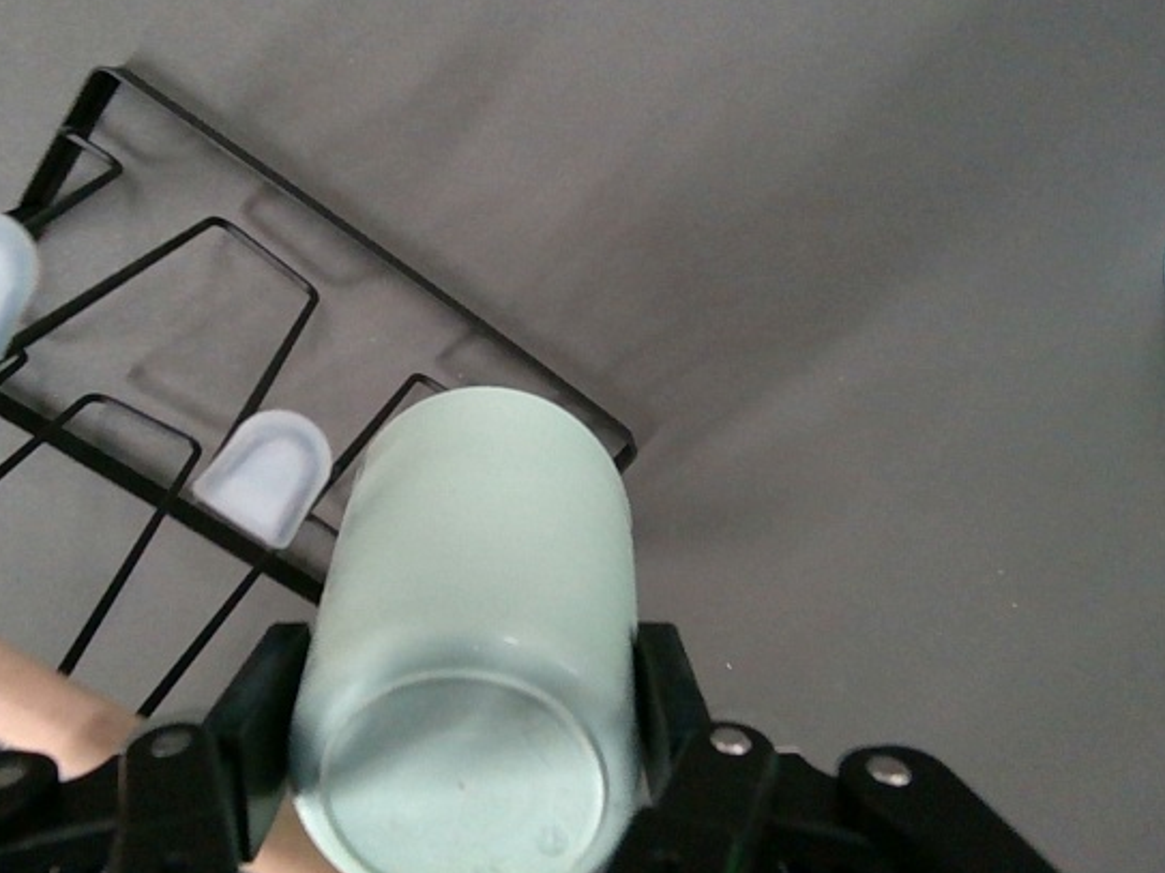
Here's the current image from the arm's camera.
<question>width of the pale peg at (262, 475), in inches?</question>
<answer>Roughly 0.7 in.</answer>
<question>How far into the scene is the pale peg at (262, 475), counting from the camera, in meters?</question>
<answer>Roughly 0.150 m.</answer>
